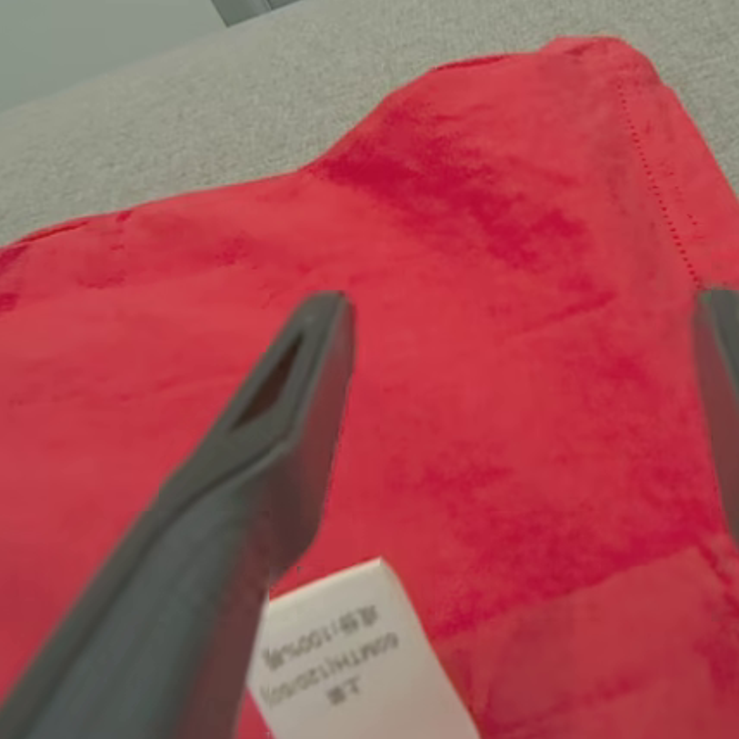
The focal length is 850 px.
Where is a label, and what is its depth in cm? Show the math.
Pixel: (360, 682)
Edge pixels: (265, 725), (431, 647)
Size in the image = √((431 − 265)² + (725 − 647)²) = 183 px
Physical size ≈ 2.6 cm
Depth = focal length × physical size / size in the image = 850 × 2.6 / 183 = 12.1 cm
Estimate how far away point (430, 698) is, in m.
0.123
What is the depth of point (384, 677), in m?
0.122
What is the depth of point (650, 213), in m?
0.203
